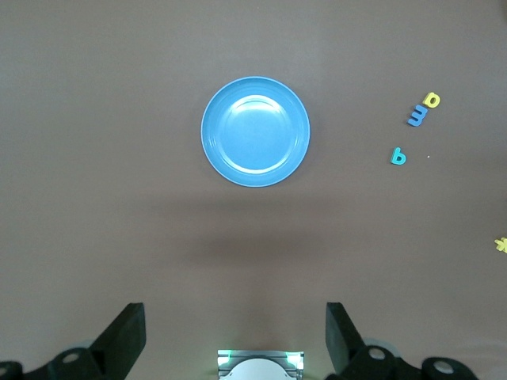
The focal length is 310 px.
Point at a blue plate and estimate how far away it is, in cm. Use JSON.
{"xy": [256, 123], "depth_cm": 57.0}
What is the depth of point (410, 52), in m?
0.550
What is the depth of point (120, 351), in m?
0.123
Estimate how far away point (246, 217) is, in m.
0.615
